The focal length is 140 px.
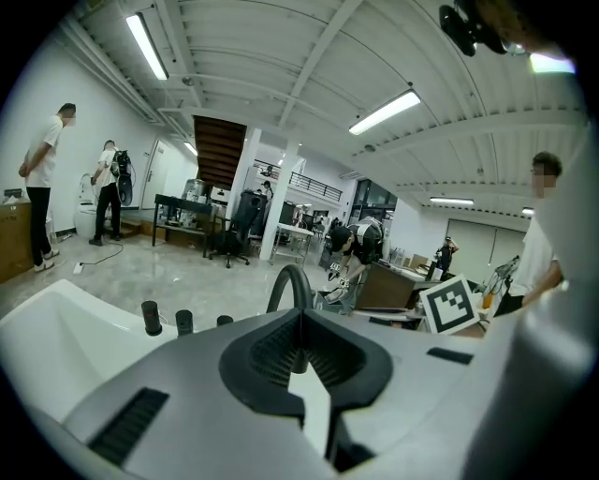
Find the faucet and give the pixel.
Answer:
(290, 286)

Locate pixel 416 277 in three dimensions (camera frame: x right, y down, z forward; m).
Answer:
(1.066, 0.334, 1.053)

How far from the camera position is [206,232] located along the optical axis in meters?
2.11

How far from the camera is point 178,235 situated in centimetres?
231.6

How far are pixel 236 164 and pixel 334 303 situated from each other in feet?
13.72

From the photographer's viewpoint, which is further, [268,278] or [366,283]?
[268,278]

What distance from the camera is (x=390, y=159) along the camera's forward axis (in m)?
2.71

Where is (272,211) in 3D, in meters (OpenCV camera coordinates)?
(-0.516, -0.577, 2.773)

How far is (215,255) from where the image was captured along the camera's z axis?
237.6 centimetres

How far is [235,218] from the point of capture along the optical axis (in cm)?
308.5

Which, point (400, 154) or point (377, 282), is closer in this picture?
point (377, 282)

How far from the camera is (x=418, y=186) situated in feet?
10.08

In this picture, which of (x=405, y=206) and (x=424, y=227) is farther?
(x=405, y=206)

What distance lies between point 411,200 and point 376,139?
9.776ft

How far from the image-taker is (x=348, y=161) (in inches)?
124.00

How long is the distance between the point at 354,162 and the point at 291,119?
1.82 meters

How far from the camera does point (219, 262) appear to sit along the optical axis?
85.10 inches

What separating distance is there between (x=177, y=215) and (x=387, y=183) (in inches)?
220.22
